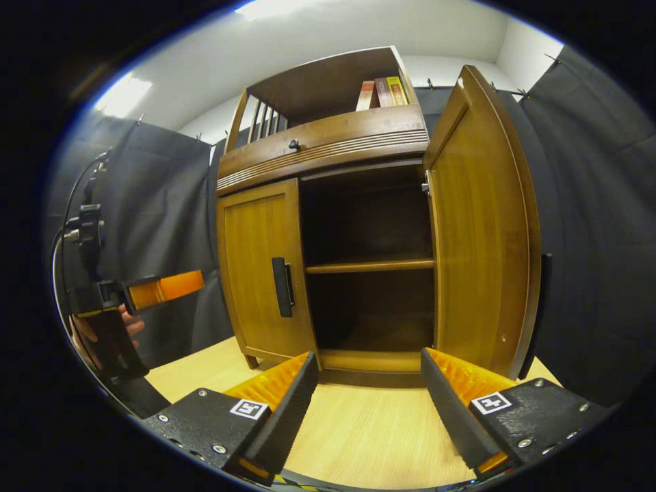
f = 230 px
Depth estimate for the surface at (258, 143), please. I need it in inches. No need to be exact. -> 21
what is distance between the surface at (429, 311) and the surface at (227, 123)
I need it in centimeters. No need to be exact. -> 193
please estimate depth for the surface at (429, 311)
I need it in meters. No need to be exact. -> 0.72
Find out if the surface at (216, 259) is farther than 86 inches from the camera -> nope
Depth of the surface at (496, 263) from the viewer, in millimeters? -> 131
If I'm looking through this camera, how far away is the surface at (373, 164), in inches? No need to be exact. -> 16
